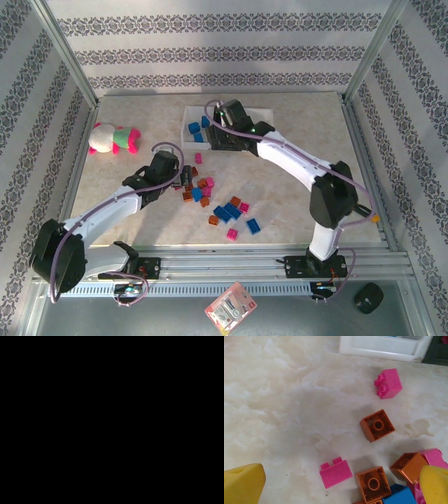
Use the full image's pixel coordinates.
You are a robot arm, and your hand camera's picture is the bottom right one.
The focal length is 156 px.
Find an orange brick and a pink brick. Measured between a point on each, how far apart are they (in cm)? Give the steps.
Orange brick: at (373, 483), depth ~ 18.1 cm
Pink brick: at (336, 472), depth ~ 17.1 cm
Gap across the image ~ 4.6 cm
Depth gap = 18.1 - 17.1 = 1.0 cm
Distance = sqrt(gap across the image**2 + depth gap**2) = sqrt(4.6**2 + 1.0**2) = 4.7 cm
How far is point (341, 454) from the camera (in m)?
0.20
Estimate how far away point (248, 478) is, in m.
0.08
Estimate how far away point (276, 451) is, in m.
0.19
